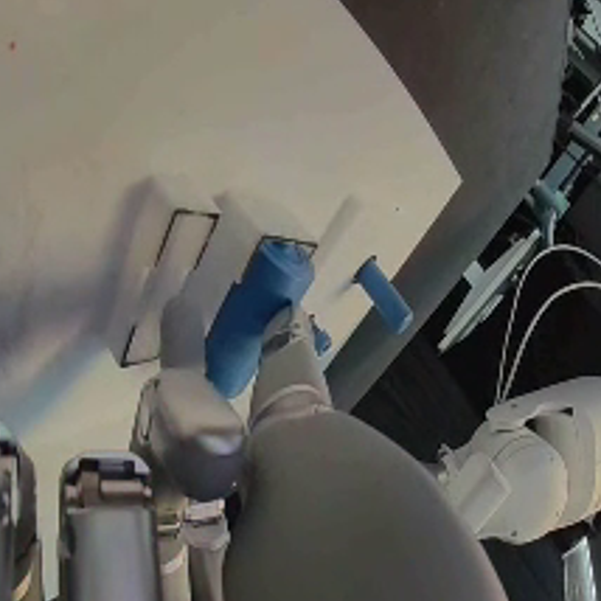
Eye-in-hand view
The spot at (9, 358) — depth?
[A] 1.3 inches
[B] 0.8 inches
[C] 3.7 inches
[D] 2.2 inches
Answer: [C]
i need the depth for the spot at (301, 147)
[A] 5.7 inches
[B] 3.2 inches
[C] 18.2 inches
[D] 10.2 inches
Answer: [A]
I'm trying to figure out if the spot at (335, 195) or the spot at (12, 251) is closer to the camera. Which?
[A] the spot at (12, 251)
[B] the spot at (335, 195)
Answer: [A]
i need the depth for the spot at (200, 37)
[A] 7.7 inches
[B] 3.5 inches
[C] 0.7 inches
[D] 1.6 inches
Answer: [B]
